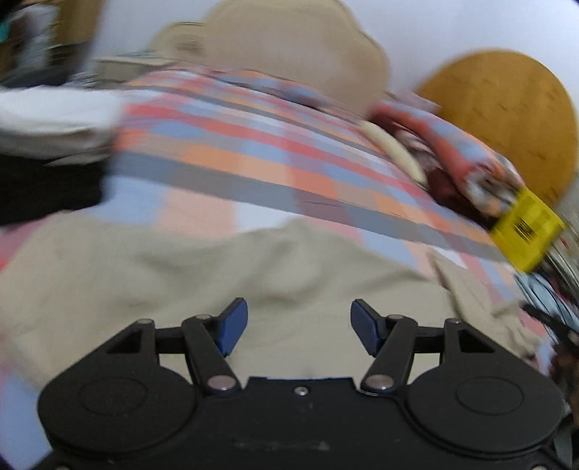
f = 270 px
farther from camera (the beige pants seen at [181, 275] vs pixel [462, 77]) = pixel [462, 77]
